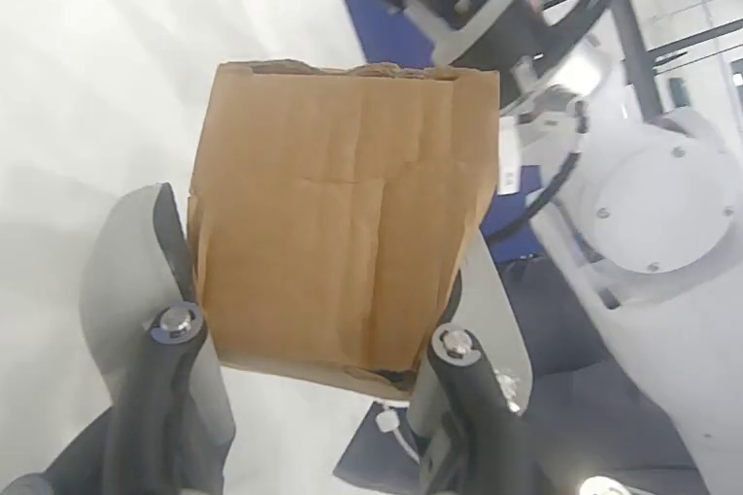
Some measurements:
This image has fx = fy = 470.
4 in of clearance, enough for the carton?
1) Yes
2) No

1

